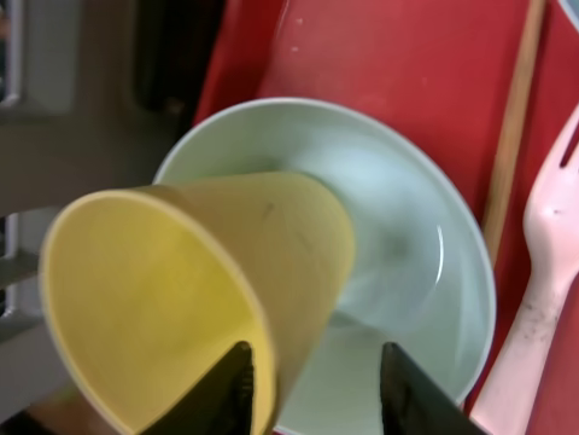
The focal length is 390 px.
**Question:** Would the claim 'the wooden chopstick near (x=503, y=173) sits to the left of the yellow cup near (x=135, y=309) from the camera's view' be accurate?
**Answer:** no

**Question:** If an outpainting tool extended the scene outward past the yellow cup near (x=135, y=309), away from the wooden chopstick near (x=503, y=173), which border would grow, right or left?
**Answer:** left

